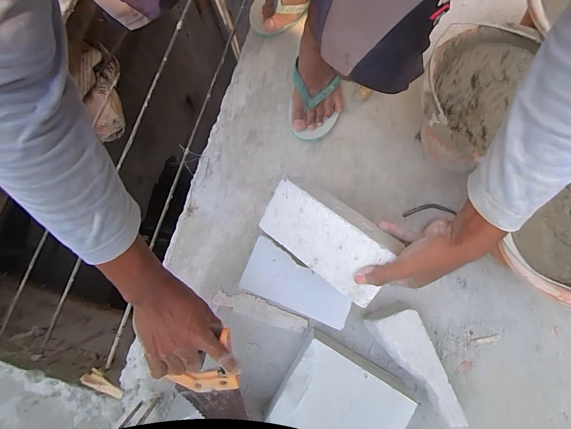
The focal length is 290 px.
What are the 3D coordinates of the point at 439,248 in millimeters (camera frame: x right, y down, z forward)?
(176, 38, 330)

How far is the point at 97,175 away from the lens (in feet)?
0.91

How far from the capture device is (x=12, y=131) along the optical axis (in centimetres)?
21.5

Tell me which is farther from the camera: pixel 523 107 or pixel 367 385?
pixel 367 385

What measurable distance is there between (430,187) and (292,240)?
0.36m

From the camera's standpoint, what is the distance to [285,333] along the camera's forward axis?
0.57m

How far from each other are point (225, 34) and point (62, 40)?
2.58 m

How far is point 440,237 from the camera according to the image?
34.1 cm

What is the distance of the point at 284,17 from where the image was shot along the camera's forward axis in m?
0.65

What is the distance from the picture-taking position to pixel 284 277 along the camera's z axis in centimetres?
51.6

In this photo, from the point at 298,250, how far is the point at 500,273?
1.424 ft

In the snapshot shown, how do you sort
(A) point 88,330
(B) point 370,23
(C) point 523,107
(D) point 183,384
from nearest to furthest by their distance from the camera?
(B) point 370,23
(C) point 523,107
(D) point 183,384
(A) point 88,330

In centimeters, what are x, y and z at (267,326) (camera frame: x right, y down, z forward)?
(-3.6, 22.5, 57.7)

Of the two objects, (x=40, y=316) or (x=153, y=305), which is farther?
(x=40, y=316)

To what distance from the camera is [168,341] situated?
1.159 ft

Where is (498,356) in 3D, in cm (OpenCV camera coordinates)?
(40.1, 26.7, 54.2)

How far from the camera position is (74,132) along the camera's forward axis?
252mm

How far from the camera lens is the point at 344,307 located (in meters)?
0.50

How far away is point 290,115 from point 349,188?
209 millimetres

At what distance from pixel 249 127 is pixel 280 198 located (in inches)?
11.30

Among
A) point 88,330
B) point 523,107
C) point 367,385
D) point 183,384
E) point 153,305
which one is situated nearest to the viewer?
point 523,107

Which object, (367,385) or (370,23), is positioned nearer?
(370,23)

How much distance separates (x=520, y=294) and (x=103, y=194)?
0.71 m
